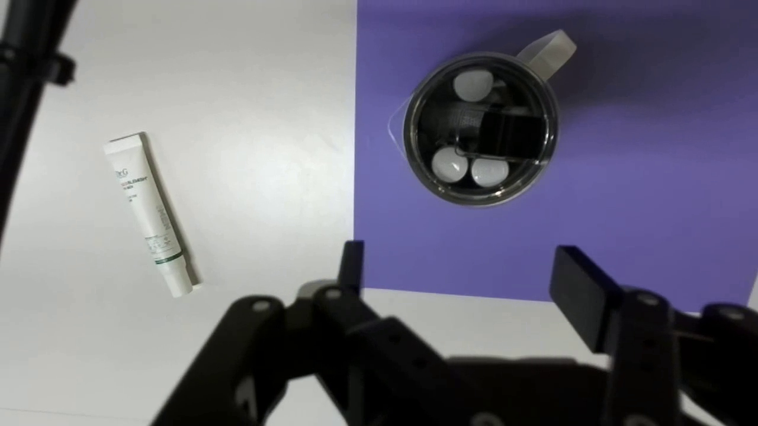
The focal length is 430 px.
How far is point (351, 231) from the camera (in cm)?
37.4
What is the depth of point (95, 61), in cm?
34.8
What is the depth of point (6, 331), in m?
0.445
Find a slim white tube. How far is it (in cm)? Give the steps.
Pixel: (125, 149)
Edge pixels: (120, 138), (178, 296)
Size in the image = sqrt((178 - 120)**2 + (296 - 138)**2) = 168 px
Real size ~ 14.3 cm
Distance from the camera = focal length * real size / size in the image = 430 * 14.3 / 168 = 36.6 cm
